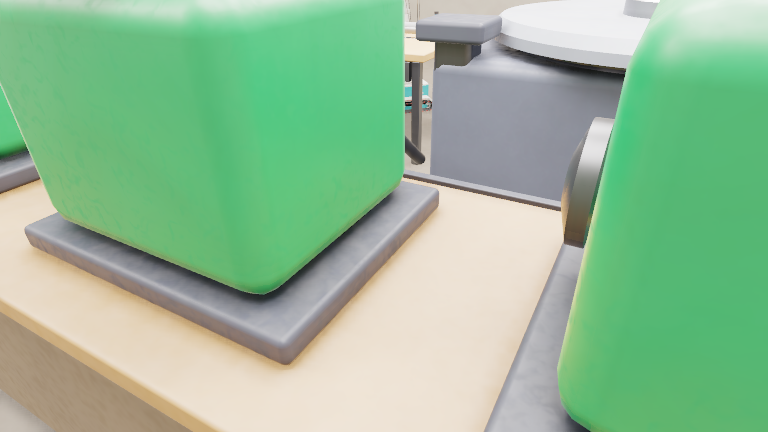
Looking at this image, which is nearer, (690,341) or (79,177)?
(690,341)

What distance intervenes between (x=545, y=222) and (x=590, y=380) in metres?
0.673

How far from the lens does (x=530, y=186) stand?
190.8 centimetres

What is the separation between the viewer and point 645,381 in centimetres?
47.6

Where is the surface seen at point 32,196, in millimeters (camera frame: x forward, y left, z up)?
(1332, 1005, 56)

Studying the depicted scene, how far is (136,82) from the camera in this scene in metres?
0.671

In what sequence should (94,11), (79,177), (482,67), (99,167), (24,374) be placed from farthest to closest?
1. (482,67)
2. (24,374)
3. (79,177)
4. (99,167)
5. (94,11)

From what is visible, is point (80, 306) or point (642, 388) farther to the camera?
point (80, 306)

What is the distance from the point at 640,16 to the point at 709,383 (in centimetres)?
184.4

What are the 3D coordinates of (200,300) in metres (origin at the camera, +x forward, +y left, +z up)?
(0.826, 0.325, -0.150)

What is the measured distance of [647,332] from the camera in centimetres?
45.0

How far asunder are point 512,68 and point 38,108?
1.478m

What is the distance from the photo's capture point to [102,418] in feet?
3.774

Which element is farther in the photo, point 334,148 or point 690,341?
point 334,148

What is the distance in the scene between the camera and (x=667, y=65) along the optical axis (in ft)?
1.169

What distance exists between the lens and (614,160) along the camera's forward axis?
423mm

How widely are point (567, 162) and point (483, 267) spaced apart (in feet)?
3.245

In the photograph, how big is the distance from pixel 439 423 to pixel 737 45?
1.858 feet

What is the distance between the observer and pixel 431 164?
2117 mm

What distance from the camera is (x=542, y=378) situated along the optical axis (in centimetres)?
66.1

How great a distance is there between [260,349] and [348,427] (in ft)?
0.660

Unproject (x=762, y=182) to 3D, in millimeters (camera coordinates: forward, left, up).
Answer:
(350, -284, 25)

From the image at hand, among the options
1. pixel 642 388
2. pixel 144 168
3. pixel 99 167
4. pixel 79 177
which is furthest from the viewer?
pixel 79 177
